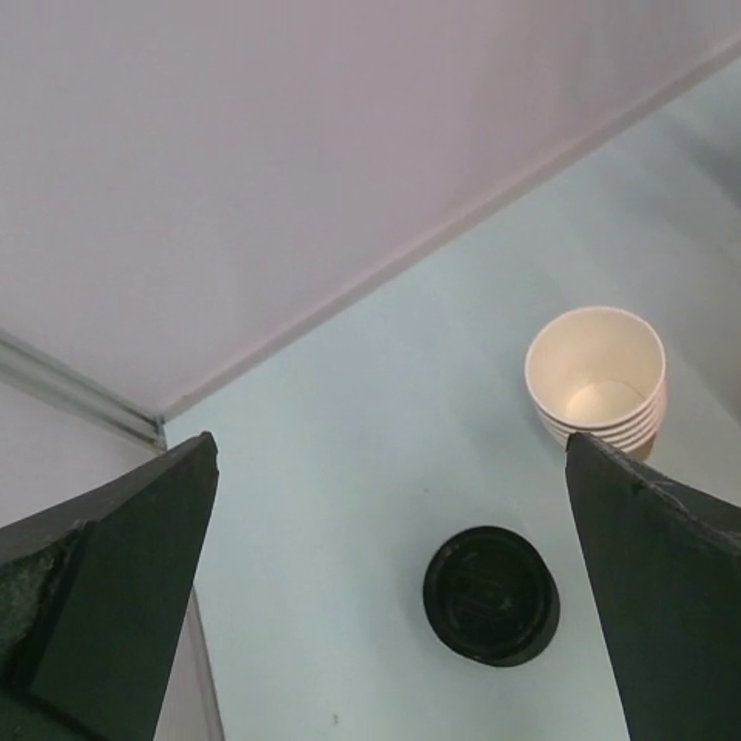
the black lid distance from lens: 42.4 cm
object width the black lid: 8.8 cm
